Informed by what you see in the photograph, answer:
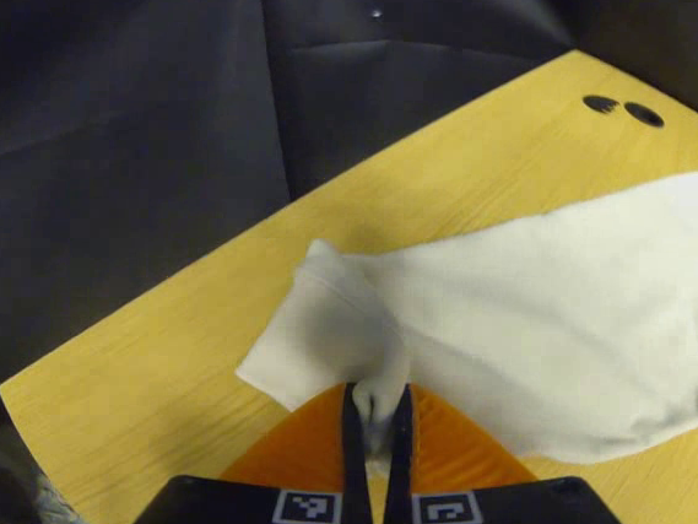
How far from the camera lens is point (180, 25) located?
0.372 m

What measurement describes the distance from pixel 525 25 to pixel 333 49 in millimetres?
290

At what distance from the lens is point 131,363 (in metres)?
0.168

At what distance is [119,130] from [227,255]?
369mm

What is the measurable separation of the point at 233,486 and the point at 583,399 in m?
0.158

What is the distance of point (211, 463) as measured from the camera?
141 mm

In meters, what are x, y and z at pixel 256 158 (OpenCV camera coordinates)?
(-0.146, -0.178, 0.580)

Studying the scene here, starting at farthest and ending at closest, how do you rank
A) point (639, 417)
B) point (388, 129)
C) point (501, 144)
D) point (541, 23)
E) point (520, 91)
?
point (388, 129), point (541, 23), point (520, 91), point (501, 144), point (639, 417)

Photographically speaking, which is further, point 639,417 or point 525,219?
point 525,219

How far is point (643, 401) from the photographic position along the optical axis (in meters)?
0.147

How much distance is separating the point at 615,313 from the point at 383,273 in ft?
0.439

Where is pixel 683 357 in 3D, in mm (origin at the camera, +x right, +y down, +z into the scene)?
(186, 71, 158)

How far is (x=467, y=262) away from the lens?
20.3 cm

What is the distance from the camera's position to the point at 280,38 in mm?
455

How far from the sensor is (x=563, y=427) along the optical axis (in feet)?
0.475

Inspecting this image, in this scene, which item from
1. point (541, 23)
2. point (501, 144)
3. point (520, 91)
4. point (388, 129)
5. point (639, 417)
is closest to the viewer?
point (639, 417)

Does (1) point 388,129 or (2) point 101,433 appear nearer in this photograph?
(2) point 101,433

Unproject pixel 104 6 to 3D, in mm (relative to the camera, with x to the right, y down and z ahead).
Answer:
(-296, -315, 294)

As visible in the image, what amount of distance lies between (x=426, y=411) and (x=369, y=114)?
548mm

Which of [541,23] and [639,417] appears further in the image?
[541,23]

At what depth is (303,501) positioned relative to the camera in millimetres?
71

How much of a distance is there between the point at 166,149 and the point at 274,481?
524 mm

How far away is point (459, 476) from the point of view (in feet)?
0.275
